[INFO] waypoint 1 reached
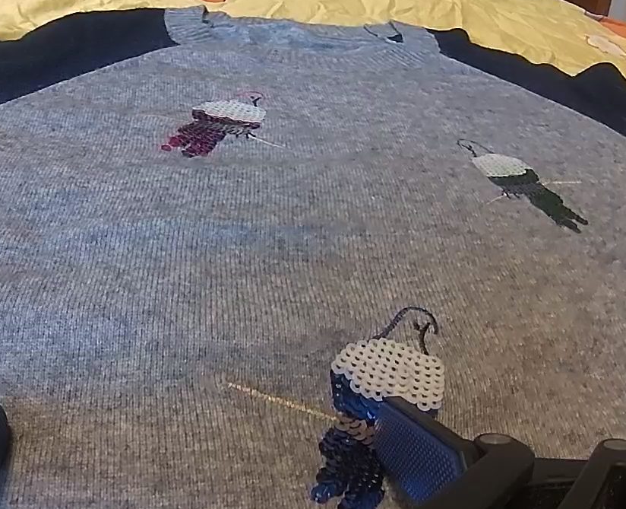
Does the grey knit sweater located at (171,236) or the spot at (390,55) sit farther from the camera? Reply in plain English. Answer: I think the spot at (390,55).
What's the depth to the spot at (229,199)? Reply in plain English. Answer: Roughly 22 cm.
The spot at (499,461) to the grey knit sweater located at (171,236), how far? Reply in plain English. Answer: I get 14 cm.
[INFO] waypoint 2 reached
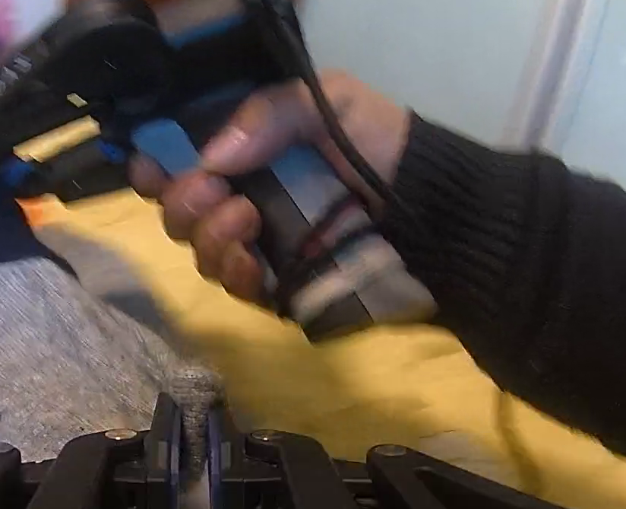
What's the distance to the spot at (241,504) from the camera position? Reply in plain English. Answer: That's 9 cm.
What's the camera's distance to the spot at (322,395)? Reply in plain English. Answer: That's 33 cm.
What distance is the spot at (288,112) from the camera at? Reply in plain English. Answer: About 21 cm.
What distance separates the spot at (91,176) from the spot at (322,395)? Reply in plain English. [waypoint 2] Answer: Looks like 18 cm.
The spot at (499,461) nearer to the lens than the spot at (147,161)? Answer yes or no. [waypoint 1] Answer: Yes
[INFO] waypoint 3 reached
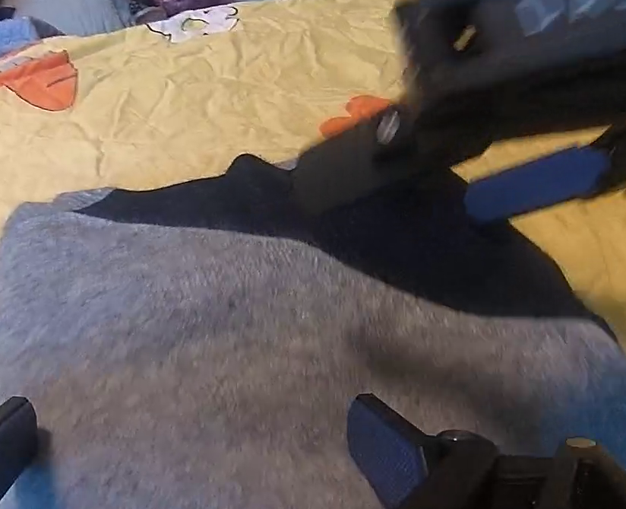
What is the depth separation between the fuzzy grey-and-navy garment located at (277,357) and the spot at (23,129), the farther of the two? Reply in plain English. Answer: About 22 cm further away.
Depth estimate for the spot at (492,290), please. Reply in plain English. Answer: It's roughly 19 cm from the lens.
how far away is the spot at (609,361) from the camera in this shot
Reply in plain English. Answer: 16 cm.
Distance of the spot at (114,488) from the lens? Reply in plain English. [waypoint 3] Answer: The camera is 13 cm from the spot at (114,488).
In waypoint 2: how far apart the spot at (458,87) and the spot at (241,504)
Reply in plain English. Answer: Somewhere around 110 cm.
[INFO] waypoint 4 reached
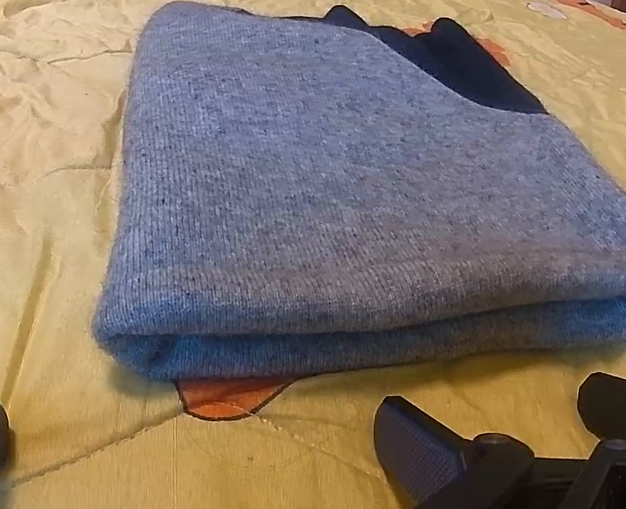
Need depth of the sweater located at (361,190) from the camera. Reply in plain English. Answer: Roughly 20 cm from the viewpoint.
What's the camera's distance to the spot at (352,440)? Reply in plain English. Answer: The depth is 15 cm.
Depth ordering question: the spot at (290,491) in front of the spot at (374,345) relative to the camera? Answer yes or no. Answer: Yes
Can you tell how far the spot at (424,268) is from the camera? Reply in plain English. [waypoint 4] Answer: It's 16 cm away.
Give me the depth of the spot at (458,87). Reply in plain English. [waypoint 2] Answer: It's 108 cm away.
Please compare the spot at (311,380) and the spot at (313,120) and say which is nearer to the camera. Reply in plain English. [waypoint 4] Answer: The spot at (311,380) is in front.
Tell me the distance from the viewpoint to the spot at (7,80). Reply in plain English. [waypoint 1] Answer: Looks like 27 cm.
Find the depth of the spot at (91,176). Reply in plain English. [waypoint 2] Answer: Roughly 24 cm.
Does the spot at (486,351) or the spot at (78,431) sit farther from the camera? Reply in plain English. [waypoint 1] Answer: The spot at (486,351) is more distant.
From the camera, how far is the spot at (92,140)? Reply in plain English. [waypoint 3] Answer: Roughly 37 cm.
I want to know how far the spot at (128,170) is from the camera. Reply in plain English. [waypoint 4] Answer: Its depth is about 18 cm.
